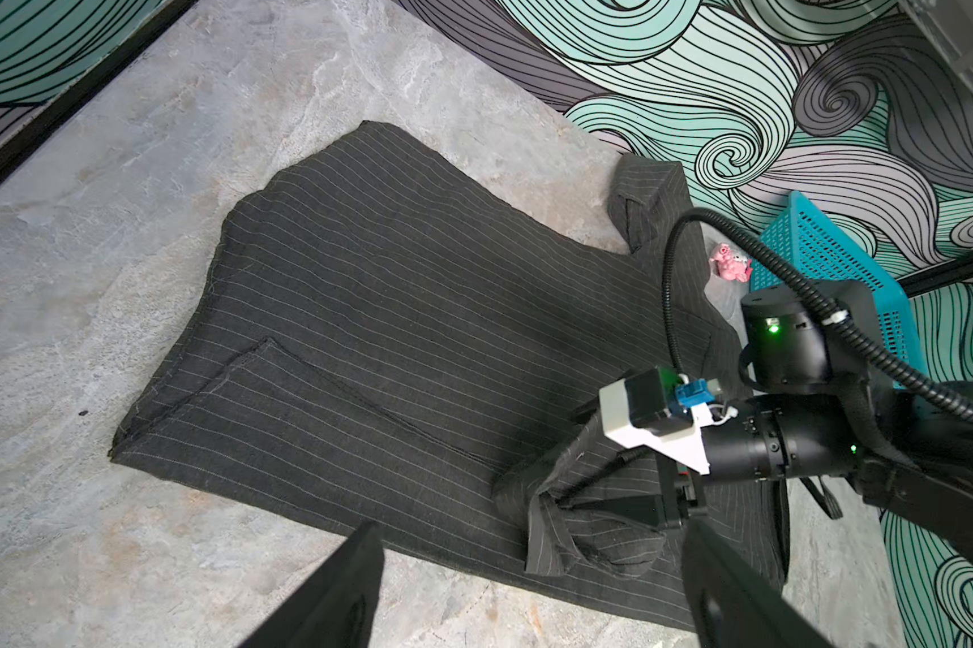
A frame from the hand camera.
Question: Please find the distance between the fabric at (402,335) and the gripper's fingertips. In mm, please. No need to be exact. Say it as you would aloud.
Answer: Two hundred ninety-nine millimetres.

